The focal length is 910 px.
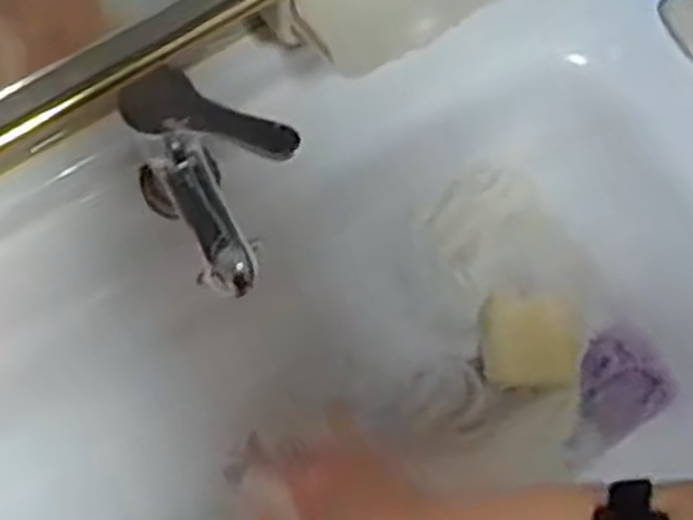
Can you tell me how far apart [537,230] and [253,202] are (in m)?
0.233

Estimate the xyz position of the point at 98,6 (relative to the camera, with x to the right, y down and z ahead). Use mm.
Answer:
(-165, -168, 582)

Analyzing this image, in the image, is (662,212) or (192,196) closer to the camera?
(192,196)

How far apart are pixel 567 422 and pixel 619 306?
3.96 inches

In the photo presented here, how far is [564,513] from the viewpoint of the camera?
1.650 feet

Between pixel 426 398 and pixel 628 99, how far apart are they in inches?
11.13

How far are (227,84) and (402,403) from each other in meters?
0.293

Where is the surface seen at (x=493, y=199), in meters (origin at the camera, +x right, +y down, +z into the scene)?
(0.120, -0.051, 0.756)

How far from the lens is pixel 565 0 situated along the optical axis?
2.317ft

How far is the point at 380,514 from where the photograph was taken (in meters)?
0.522

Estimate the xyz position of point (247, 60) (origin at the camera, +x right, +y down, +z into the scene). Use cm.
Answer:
(-7.9, -16.0, 71.6)

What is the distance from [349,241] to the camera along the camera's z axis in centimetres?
76.5

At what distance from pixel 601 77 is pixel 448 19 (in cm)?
21.4

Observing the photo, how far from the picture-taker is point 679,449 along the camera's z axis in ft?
2.383

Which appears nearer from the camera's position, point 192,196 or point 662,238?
point 192,196

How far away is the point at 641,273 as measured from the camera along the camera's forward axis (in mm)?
735

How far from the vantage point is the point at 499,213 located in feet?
2.481

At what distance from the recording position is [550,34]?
27.89 inches

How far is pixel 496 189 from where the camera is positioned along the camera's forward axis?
756 mm

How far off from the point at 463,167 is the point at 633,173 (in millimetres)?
131
